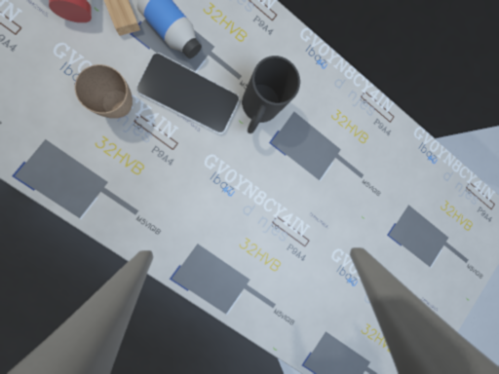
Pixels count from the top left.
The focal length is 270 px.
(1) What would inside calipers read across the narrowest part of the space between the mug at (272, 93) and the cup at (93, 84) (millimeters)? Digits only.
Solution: 170
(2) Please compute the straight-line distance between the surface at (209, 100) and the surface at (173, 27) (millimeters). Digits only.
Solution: 116
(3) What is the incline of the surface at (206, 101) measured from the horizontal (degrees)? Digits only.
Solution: 0
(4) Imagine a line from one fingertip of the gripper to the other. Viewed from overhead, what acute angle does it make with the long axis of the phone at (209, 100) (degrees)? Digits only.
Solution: 26
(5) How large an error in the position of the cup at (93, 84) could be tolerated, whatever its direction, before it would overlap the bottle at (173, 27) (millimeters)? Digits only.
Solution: 92
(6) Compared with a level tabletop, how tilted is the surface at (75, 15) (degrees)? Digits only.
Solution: 90
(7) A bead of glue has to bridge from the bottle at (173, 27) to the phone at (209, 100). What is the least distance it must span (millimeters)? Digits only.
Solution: 14
